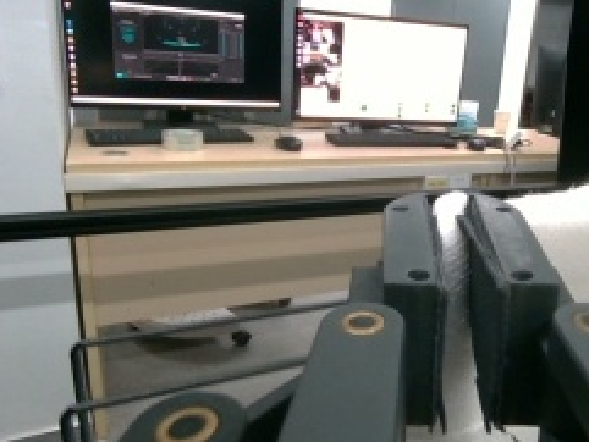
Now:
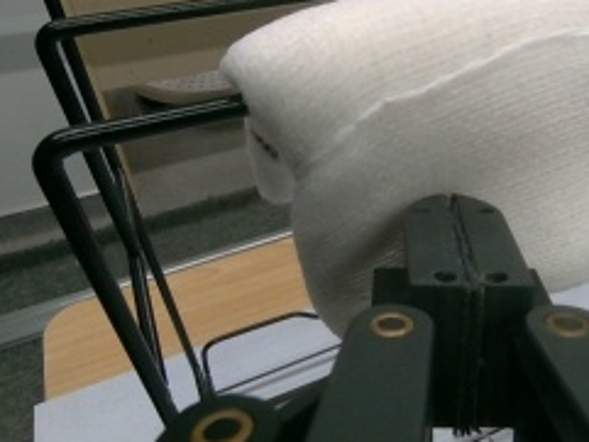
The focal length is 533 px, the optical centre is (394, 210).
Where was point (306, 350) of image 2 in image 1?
out of view
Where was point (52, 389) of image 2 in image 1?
out of view
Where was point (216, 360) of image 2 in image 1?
out of view
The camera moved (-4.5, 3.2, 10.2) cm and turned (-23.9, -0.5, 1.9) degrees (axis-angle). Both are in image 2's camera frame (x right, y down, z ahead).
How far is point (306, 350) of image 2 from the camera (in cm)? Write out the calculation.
In image 1: out of view, so can't triangulate
Estimated depth ~ 36.5 cm
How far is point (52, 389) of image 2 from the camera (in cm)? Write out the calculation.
In image 1: out of view, so can't triangulate
Estimated depth ~ 35.5 cm
